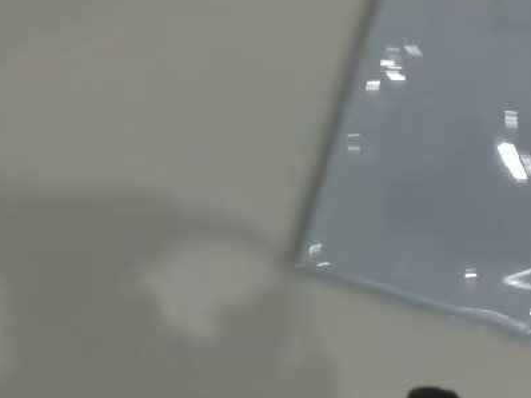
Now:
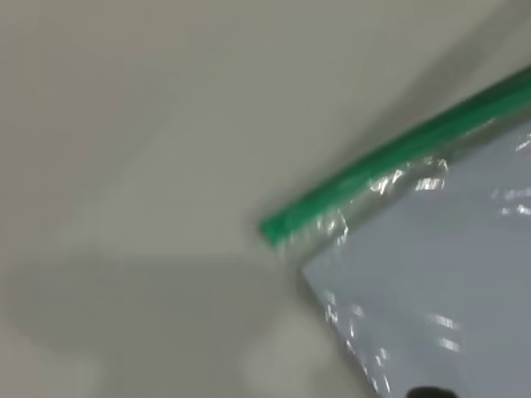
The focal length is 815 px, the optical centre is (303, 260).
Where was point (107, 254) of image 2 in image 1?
[231, 128]
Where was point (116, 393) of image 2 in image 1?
[198, 245]
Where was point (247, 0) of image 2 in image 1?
out of view
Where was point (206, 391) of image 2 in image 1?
[270, 271]
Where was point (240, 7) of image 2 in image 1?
out of view
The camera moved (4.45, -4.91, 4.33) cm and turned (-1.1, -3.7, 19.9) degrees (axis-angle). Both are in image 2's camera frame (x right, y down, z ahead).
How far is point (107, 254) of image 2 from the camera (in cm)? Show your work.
In image 1: (231, 128)
Lens distortion: small
With the camera's turn undone = (231, 128) rotated by (1.1, 3.7, -19.9) degrees = (239, 136)
Shift in x = 239 - 107 = 132 px
Pixels from centre = 239 - 303 = -64 px
Depth = (focal length * move right - pixels from centre * move ahead) / shift = (815 * 4.45 - (-64) * 4.33) / 132 = (3626.75 - (-277.12)) / 132 = 3903.87 / 132 = 29.6 cm
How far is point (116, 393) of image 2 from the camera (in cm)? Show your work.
In image 1: (198, 245)
Lens distortion: small
With the camera's turn undone = (198, 245) rotated by (1.1, 3.7, -19.9) degrees = (249, 257)
Shift in y = 257 - 393 = -136 px
Pixels from centre = 257 - 260 = -3 px
Depth = (focal length * move down - pixels from centre * move ahead) / shift = (815 * (-4.91) - (-3) * 4.33) / (-136) = (-4001.65 - (-12.99)) / (-136) = -3988.66 / (-136) = 29.3 cm
